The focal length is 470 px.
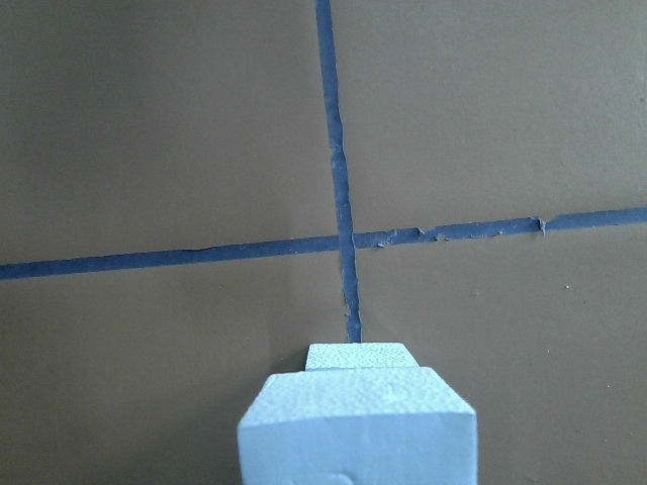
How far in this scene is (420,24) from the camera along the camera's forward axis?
1.002ft

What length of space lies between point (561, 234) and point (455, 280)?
0.075 meters

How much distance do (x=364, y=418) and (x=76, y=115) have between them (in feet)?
0.916

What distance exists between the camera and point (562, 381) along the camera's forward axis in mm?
305

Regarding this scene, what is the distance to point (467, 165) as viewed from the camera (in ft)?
1.002

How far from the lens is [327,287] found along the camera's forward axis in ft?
1.000

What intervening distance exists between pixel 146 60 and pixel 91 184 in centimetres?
8.8

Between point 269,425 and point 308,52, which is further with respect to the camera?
point 308,52

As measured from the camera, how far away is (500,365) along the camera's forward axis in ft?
1.001

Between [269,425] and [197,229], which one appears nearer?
[269,425]

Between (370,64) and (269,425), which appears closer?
(269,425)

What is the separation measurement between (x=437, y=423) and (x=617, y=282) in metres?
0.240

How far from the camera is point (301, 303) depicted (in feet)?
1.000

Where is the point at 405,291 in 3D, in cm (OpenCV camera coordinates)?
(5.3, 3.0, 30.5)

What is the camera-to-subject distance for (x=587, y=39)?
1.002ft

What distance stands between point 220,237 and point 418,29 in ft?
0.611

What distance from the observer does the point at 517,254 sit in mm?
305

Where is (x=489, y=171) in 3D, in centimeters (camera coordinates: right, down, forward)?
(10.8, -4.8, 30.5)

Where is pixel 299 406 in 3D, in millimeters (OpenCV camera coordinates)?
(-7, 46, 134)

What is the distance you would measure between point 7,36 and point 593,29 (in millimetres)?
383

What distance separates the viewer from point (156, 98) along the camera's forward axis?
305 millimetres
